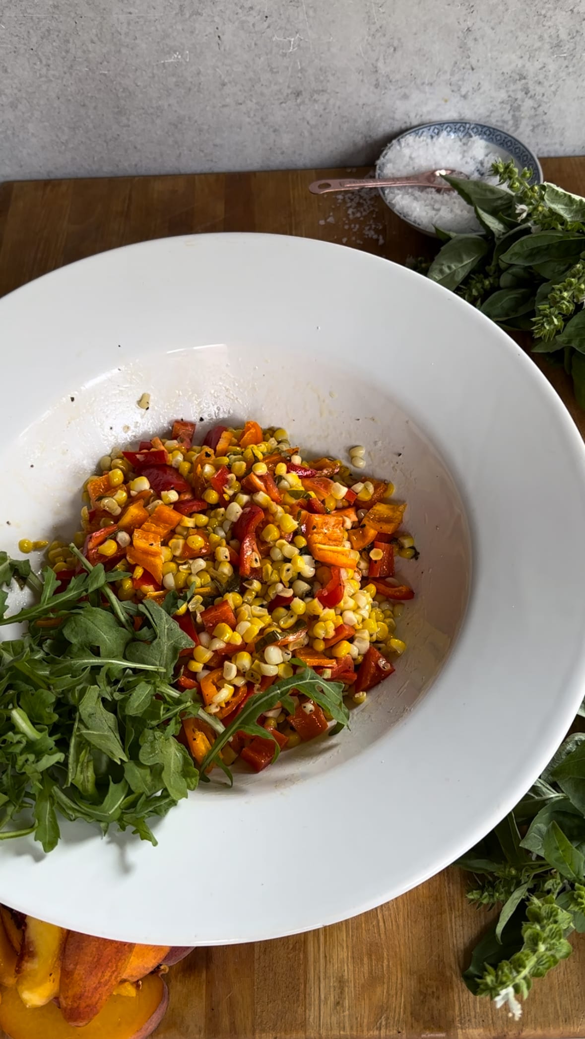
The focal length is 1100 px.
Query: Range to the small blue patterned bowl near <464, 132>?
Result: Maybe 0.681 metres.
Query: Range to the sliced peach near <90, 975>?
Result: Maybe 0.486 metres.
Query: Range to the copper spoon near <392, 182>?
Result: Maybe 0.674 metres.
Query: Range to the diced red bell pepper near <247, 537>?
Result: Maybe 0.545 metres.
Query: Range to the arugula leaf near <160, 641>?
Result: Maybe 0.491 metres.
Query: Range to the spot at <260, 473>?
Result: Maybe 0.555 metres.
